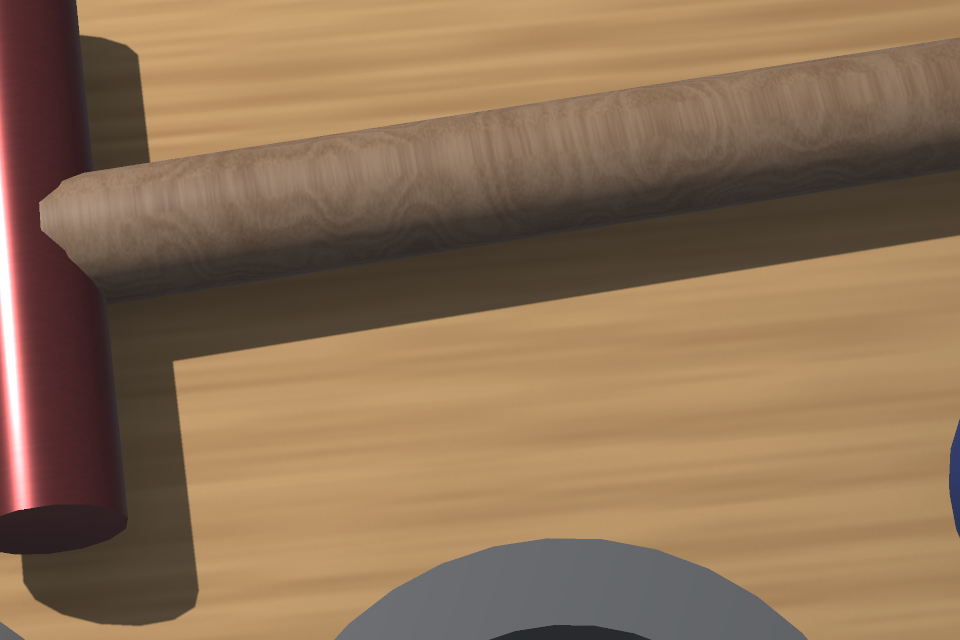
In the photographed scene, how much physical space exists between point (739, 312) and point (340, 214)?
78 millimetres

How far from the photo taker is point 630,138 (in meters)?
0.351

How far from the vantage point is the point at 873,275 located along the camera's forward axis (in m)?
0.367

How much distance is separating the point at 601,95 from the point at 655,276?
0.036 metres

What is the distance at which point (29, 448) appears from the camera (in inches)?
12.90

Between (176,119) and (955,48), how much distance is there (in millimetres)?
152

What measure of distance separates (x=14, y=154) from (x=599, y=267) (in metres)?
0.111

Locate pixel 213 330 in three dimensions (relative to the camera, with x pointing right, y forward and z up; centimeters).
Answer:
(-5.1, 36.4, -0.2)

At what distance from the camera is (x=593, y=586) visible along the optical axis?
319mm

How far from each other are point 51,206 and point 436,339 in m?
0.075

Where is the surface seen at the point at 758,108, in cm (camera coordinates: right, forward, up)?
(5.1, 35.3, 3.9)

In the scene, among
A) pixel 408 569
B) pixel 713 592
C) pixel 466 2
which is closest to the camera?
pixel 713 592

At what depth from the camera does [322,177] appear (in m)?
0.348

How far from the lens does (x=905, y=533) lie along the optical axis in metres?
0.347

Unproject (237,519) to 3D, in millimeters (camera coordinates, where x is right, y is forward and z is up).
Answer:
(-44, 350, -36)

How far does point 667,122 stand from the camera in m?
0.352

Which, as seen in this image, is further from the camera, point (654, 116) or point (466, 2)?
point (466, 2)

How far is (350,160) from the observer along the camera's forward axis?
0.350 metres

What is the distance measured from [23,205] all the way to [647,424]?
121mm

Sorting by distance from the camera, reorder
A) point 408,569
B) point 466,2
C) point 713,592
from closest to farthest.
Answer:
point 713,592 → point 408,569 → point 466,2

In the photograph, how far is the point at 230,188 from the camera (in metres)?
0.348

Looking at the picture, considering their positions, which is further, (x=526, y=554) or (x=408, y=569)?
(x=408, y=569)

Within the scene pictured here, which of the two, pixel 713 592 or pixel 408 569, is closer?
pixel 713 592
